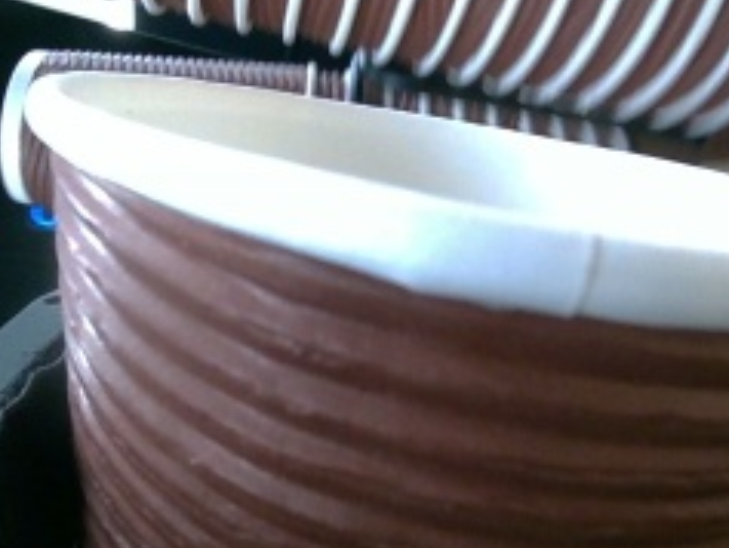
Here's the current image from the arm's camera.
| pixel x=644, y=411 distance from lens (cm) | 4.6 |
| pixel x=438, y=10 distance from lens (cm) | 19.0 |
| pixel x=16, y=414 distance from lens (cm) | 6.6 |
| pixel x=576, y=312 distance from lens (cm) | 4.2 |
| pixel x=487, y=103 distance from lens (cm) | 23.4 |
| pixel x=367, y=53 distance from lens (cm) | 21.8 |
